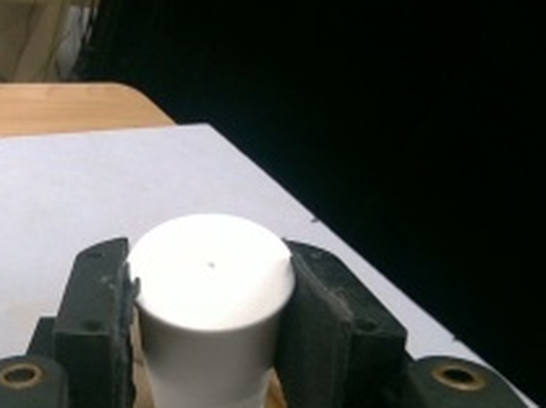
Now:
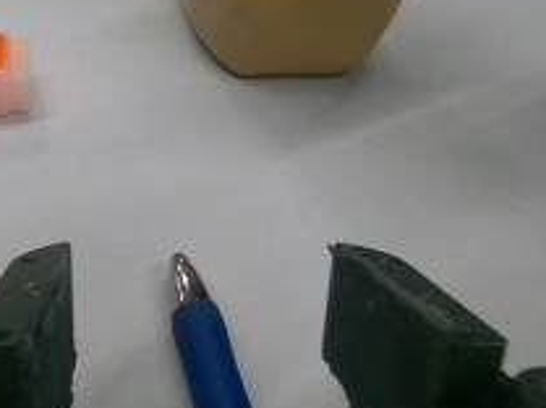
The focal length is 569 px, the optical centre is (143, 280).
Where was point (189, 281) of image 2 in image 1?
out of view
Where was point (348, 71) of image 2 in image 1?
out of view
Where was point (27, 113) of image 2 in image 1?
out of view
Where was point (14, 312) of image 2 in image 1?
on the gripper
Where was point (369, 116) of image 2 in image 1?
out of view
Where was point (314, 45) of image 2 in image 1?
out of view
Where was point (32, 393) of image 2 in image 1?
on the gripper
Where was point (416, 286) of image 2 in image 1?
on the gripper
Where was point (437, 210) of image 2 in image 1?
out of view
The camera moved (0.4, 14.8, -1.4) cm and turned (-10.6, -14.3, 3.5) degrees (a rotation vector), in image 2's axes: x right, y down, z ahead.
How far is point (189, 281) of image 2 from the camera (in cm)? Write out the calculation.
In image 1: out of view, so can't triangulate
Estimated depth ≈ 12.9 cm
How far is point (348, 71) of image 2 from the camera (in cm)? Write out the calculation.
In image 1: out of view, so can't triangulate
Estimated depth ≈ 19.6 cm
